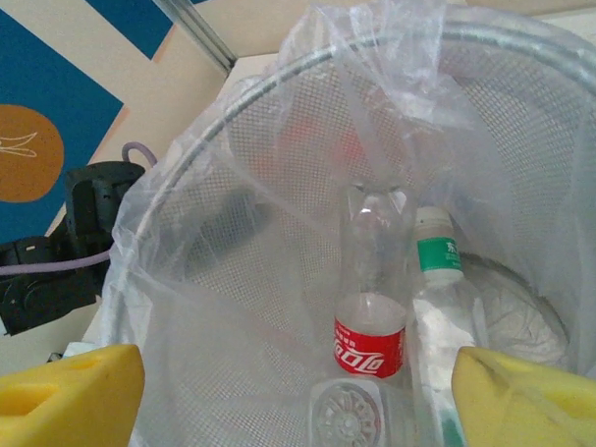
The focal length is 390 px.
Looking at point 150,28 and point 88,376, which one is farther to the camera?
point 150,28

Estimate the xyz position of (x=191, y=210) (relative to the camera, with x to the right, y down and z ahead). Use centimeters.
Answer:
(-6.9, -0.8, 25.1)

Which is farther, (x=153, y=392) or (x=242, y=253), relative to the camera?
(x=242, y=253)

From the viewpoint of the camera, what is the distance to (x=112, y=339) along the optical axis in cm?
21.1

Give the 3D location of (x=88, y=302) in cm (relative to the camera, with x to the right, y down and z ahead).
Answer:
(-19.7, 7.4, 35.8)

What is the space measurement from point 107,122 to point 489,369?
0.809 meters

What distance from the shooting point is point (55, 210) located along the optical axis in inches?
27.50

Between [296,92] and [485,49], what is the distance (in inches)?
4.27

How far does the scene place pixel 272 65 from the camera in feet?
0.777

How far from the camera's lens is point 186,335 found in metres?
0.238

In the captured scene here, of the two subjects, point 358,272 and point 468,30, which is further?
point 358,272

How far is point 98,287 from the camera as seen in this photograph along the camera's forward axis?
35.7cm

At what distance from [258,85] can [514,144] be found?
14.9cm

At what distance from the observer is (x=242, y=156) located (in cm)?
25.4

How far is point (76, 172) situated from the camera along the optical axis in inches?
13.51

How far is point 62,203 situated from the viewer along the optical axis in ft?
2.305

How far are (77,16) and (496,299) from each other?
0.784 metres
